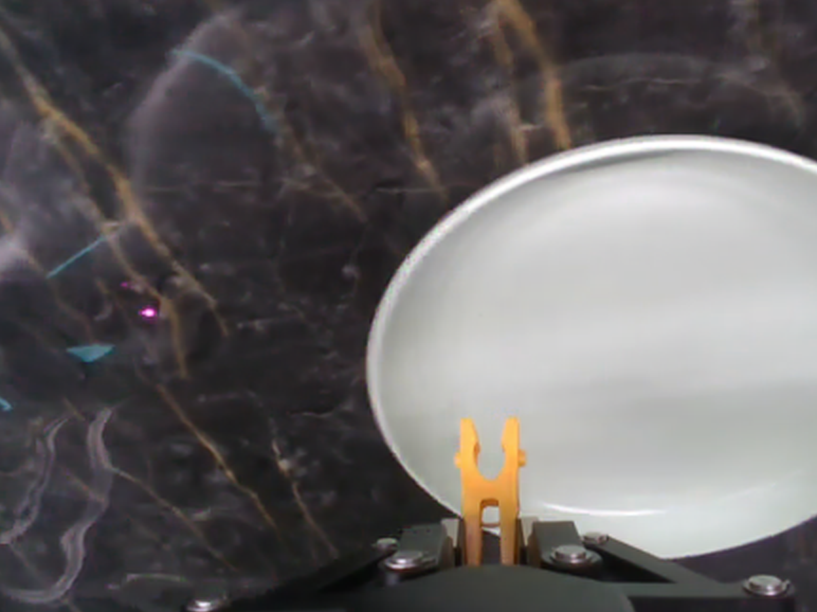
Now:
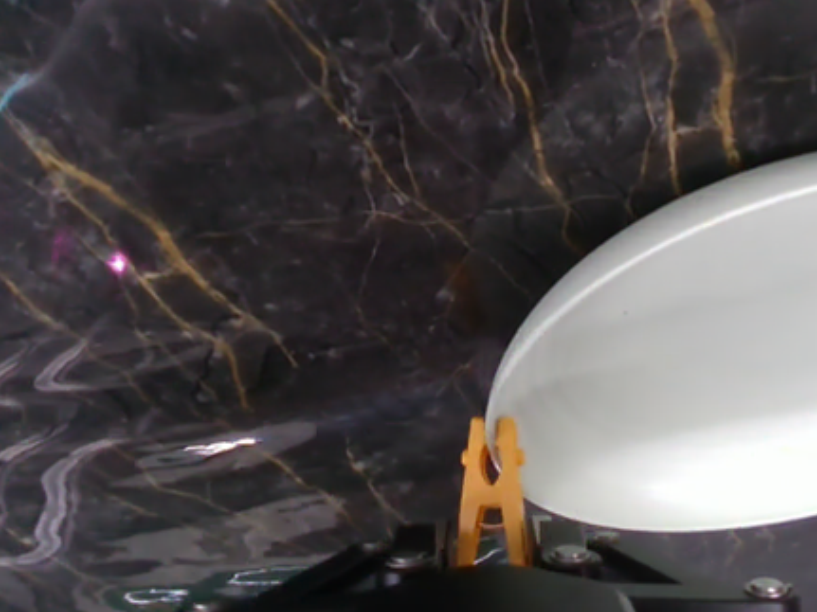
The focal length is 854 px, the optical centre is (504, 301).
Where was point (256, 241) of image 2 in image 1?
[195, 199]
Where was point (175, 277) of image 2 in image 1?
[130, 229]
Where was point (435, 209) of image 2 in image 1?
[336, 182]
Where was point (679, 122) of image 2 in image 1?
[522, 120]
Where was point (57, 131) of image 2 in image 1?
[54, 83]
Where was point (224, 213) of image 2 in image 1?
[171, 169]
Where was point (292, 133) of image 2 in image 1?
[223, 101]
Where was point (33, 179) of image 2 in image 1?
[33, 124]
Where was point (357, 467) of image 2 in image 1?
[282, 465]
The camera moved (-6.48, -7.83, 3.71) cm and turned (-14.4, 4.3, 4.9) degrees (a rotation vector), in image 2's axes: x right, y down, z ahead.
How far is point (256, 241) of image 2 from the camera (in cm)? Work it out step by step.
Match in image 1: (195, 199)
Lens distortion: small
With the camera's turn undone = (195, 199) rotated by (14.4, -4.3, -4.9) degrees = (80, -4)
Parallax in y = -4 - 241 = -245 px
Pixels from centre = -4 - 301 = -305 px
Depth = (focal length × move down - pixels from centre × move ahead) / parallax = (854 × (-7.83) - (-305) × 3.71) / (-245) = (-6686.82 - (-1131.55)) / (-245) = -5555.27 / (-245) = 22.7 cm
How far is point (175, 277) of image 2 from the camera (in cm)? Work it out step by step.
Match in image 1: (130, 229)
Lens distortion: small
With the camera's turn undone = (130, 229) rotated by (14.4, -4.3, -4.9) degrees = (14, 35)
Parallax in y = 35 - 277 = -242 px
Pixels from centre = 35 - 301 = -266 px
Depth = (focal length × move down - pixels from centre × move ahead) / parallax = (854 × (-7.83) - (-266) × 3.71) / (-242) = (-6686.82 - (-986.86)) / (-242) = -5699.96 / (-242) = 23.6 cm
